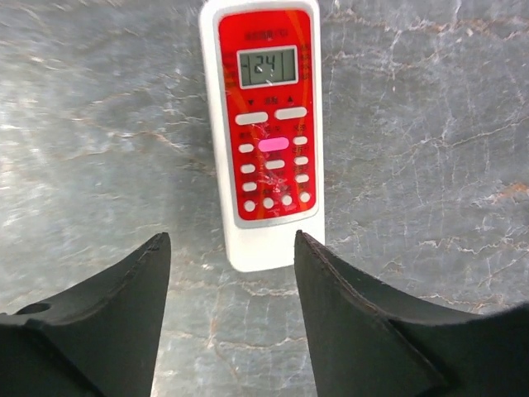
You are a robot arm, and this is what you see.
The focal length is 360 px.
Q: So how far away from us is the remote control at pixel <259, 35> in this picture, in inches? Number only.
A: 6.1
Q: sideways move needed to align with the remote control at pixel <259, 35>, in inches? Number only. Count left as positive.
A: -0.5
